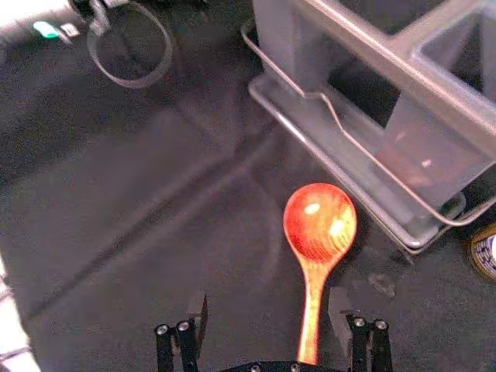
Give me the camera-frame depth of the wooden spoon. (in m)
Around 0.270 m.
